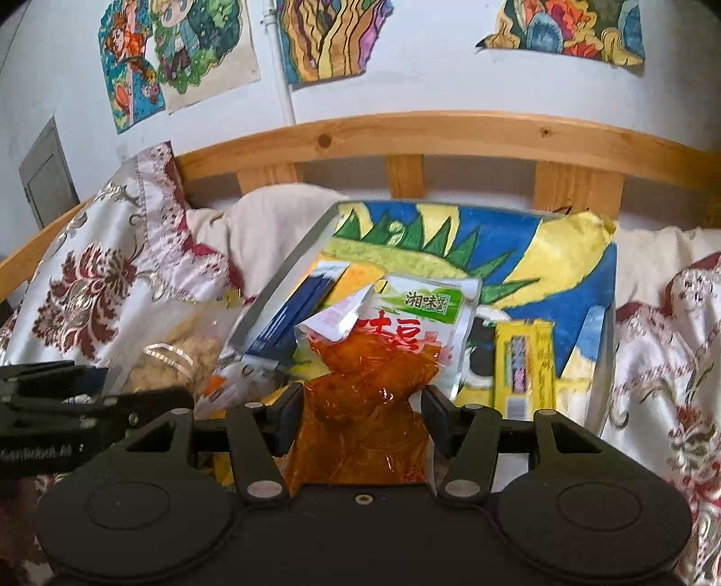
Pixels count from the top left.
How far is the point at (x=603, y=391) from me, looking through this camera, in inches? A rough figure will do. Along the camera's viewing axis, the point at (x=603, y=391) is 8 in out.
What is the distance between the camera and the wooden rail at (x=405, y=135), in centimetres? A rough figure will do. From where the picture was taken, the wooden rail at (x=405, y=135) is about 37 cm away.
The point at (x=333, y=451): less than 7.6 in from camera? Yes.
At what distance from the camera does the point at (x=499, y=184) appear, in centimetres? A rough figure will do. The camera sees the point at (x=499, y=184) at a depth of 37 cm.
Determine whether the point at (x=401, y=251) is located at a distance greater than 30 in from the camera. No.
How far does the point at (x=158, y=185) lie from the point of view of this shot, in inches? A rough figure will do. The range from the camera to the point at (x=158, y=185) is 18 in.
